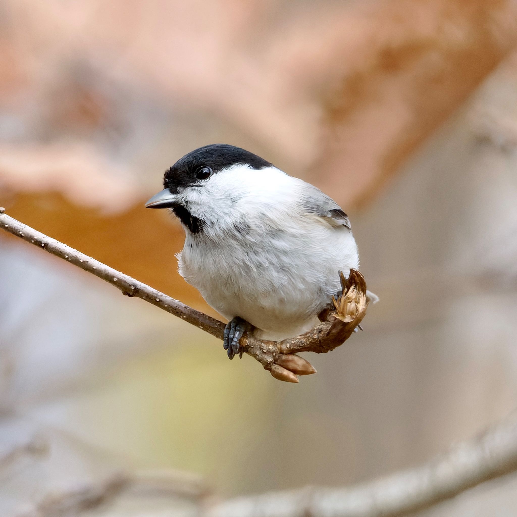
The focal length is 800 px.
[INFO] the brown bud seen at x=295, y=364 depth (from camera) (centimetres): 22
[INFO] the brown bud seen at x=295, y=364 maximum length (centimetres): 1
